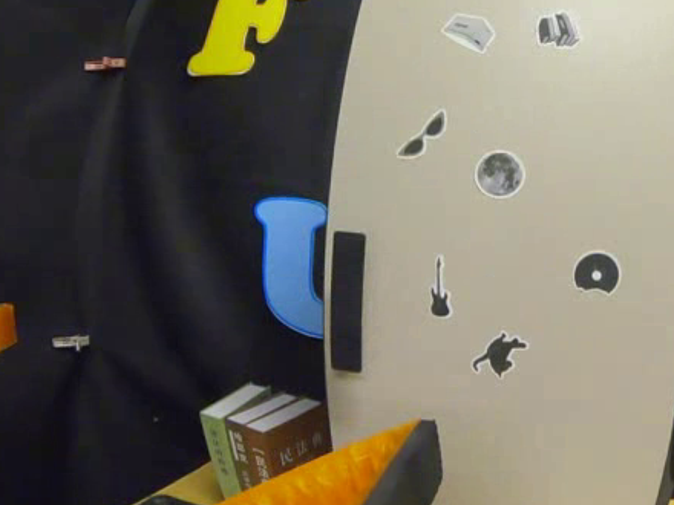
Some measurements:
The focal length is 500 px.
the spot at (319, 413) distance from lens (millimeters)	797
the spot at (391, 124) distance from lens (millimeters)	482
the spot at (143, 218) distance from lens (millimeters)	1109
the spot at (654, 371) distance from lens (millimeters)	418
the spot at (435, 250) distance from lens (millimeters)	477
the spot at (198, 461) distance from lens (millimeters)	1200
